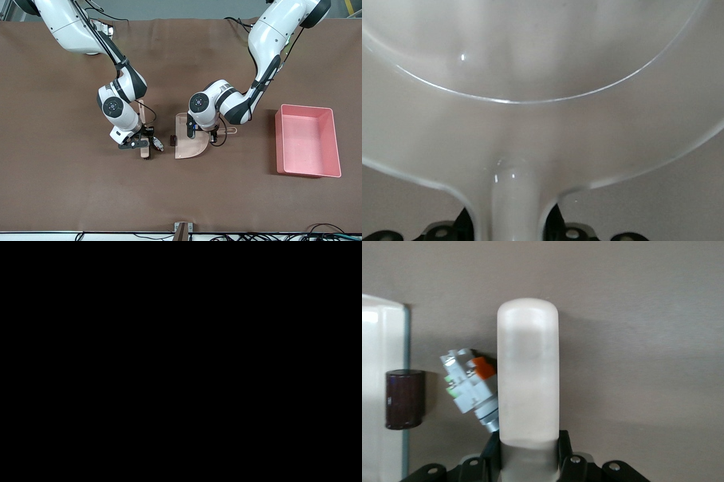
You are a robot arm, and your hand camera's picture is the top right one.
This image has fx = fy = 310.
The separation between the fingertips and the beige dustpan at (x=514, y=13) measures 0.110 metres.
